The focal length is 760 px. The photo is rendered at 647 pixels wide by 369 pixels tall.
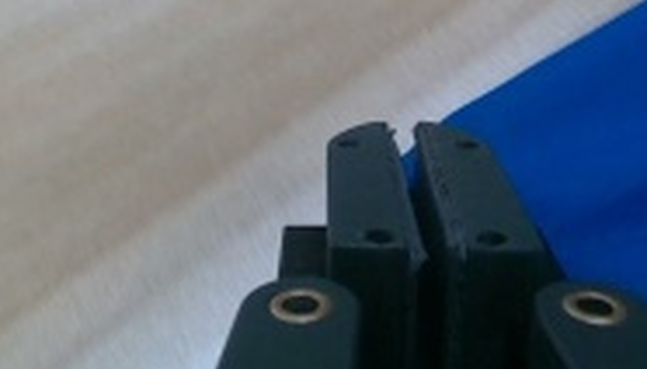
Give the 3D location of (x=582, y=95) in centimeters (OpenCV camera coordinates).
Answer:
(3.9, -1.3, 11.2)

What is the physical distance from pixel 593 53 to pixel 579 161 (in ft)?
0.08

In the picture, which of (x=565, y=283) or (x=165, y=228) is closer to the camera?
(x=565, y=283)

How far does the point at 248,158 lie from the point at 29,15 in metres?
0.05

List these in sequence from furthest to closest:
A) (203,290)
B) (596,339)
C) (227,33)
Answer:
(227,33) → (203,290) → (596,339)

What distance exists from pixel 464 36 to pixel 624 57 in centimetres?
3.0

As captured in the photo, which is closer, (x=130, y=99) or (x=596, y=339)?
(x=596, y=339)

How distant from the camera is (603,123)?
4.27 inches

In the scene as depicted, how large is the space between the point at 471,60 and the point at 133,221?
6.4cm

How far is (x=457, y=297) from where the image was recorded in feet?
0.25

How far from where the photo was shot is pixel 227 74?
0.13 meters

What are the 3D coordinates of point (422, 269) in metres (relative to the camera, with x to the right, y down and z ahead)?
(0.012, 0.010, 0.090)

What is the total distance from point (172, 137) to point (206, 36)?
2.2 centimetres

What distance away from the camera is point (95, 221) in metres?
0.12

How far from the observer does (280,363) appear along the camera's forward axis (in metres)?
0.07

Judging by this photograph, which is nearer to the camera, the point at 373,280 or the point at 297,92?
the point at 373,280

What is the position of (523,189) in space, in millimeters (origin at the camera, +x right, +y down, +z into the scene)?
(27, 1, 101)

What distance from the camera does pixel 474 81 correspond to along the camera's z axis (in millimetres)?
128

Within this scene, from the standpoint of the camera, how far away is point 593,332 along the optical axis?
6.7cm

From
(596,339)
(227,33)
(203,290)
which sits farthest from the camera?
(227,33)

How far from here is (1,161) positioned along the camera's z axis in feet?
0.42

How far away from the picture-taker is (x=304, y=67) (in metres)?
0.13
